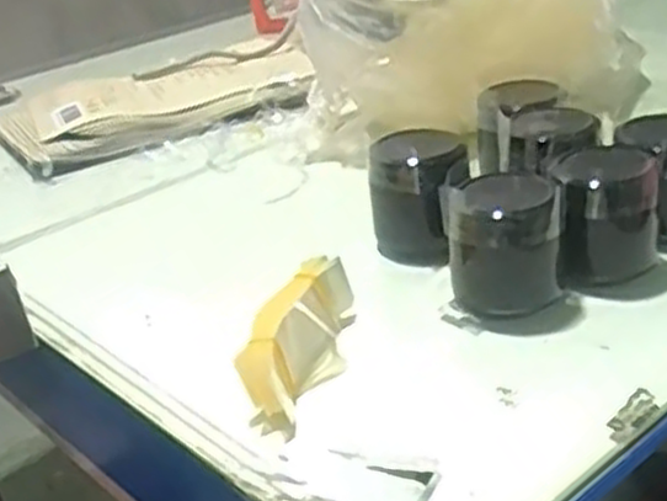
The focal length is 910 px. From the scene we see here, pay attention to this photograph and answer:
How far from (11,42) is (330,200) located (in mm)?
982

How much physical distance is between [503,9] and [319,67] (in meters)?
0.154

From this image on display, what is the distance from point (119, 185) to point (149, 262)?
9.6 cm

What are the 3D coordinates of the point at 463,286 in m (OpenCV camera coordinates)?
(0.078, 0.022, 0.543)

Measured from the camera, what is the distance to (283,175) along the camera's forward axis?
0.761m

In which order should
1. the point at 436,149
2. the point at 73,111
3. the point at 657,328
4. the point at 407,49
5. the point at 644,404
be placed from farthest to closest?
the point at 73,111, the point at 407,49, the point at 436,149, the point at 657,328, the point at 644,404

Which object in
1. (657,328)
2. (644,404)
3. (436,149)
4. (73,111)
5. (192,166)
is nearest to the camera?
(644,404)

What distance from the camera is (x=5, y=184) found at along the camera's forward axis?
0.813 metres

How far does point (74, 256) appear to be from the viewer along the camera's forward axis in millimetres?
708

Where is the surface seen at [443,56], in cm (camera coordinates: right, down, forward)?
(8.7, -15.2, 72.4)

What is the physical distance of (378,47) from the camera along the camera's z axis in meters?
0.716

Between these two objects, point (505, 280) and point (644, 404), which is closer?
point (644, 404)

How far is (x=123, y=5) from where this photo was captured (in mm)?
1603

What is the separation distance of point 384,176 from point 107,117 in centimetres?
38.4

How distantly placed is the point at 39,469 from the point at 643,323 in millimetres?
1093

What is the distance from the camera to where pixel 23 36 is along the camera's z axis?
153.0 cm

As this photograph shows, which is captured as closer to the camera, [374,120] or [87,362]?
[87,362]

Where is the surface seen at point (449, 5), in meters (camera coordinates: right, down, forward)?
(0.090, -0.187, 0.709)

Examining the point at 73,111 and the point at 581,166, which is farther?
the point at 73,111

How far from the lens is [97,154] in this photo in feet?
2.754

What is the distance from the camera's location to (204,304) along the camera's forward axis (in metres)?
0.726

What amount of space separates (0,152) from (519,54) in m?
0.467

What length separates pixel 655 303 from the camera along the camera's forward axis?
1.714 ft
